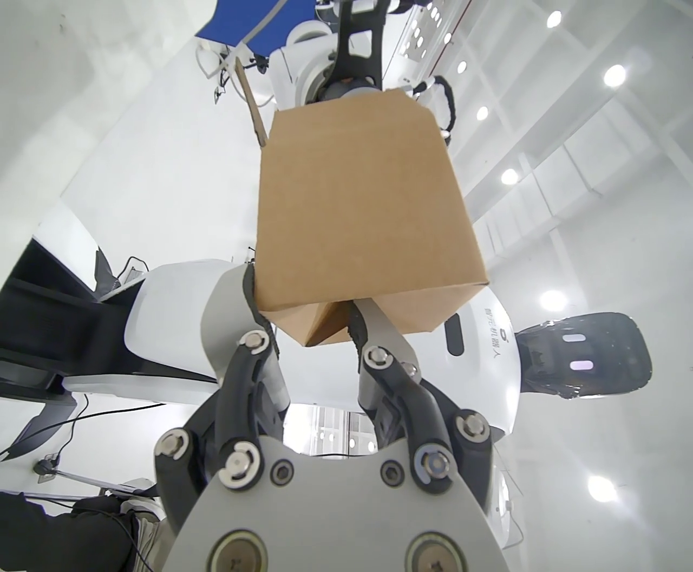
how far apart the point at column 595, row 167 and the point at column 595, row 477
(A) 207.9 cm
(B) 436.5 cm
(B) 436.5 cm

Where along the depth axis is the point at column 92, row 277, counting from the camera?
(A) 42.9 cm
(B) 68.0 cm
(B) 68.0 cm

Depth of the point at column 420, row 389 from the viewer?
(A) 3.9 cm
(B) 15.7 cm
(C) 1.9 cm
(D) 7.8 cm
(D) 7.8 cm

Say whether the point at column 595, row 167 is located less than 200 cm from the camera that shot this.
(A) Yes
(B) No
(B) No

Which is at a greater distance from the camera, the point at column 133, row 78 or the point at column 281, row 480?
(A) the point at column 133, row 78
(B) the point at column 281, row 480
(A) the point at column 133, row 78

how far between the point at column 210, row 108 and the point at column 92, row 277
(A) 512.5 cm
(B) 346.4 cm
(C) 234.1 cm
(C) 234.1 cm

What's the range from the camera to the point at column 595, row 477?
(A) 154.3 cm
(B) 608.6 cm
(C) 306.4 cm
(C) 306.4 cm

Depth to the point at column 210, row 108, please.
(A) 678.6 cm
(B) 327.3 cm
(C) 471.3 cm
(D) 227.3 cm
(D) 227.3 cm

